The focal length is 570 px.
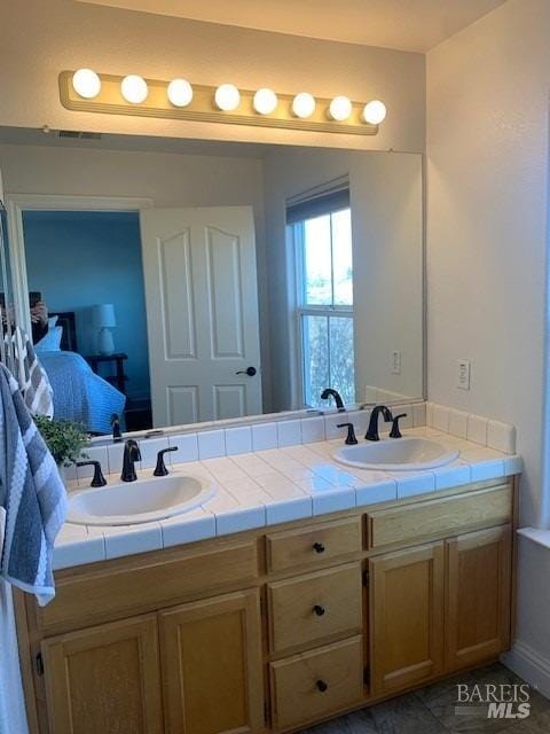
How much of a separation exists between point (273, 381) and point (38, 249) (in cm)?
99

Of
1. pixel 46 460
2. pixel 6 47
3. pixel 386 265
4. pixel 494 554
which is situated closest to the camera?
pixel 46 460

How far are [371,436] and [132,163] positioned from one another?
4.55 ft

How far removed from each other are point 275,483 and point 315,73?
153cm

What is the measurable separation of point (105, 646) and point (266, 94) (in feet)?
6.08

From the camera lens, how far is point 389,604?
1.93m

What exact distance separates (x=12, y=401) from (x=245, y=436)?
1.05 metres

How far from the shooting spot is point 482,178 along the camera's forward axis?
2.12m

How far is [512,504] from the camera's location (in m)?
2.10

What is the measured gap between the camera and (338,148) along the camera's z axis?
7.43 feet

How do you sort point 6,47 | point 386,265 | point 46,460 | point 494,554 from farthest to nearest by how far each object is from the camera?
point 386,265
point 494,554
point 6,47
point 46,460

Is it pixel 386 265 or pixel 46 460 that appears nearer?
pixel 46 460

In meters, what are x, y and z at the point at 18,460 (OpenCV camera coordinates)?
(-0.59, 0.21, 1.31)

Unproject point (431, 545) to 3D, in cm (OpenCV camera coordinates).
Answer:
(54, 62, 197)

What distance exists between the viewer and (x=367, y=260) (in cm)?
243

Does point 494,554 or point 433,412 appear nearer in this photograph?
point 494,554

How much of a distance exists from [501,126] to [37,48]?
5.19 ft

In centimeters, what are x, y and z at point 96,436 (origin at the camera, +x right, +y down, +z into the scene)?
(-64, 25, 203)

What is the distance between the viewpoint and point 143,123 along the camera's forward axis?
1.95 metres

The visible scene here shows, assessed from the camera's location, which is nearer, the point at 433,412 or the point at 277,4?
the point at 277,4

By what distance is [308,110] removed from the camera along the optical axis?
2.11 m

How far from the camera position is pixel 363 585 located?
73.9 inches

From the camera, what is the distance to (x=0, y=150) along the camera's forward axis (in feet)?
6.00
